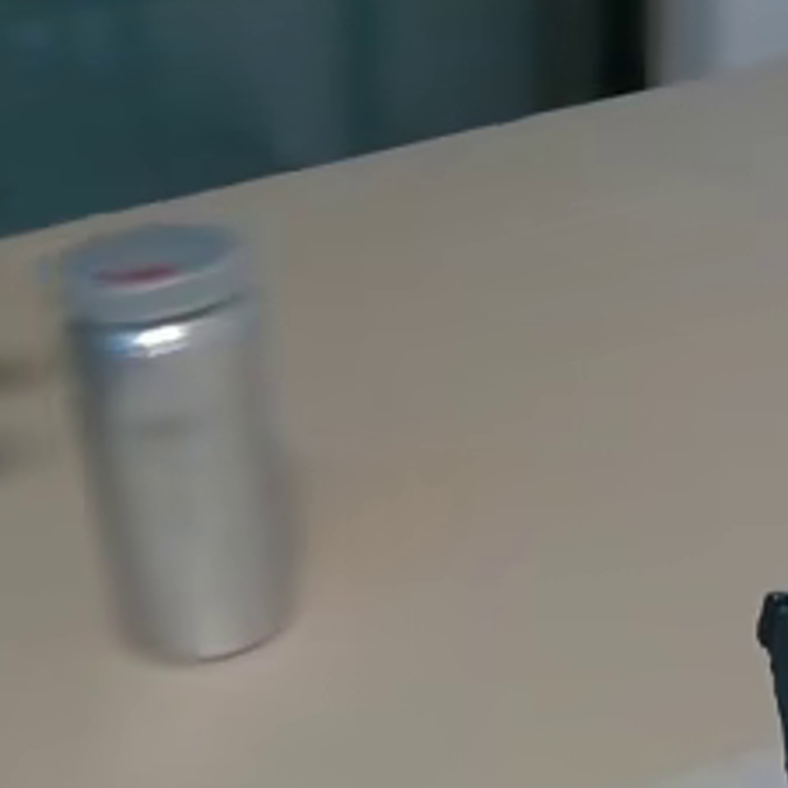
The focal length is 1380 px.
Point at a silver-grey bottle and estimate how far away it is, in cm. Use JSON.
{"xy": [159, 299], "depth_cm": 35.6}
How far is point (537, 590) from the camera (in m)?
0.420
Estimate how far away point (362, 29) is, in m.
1.409
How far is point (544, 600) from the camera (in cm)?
41.6
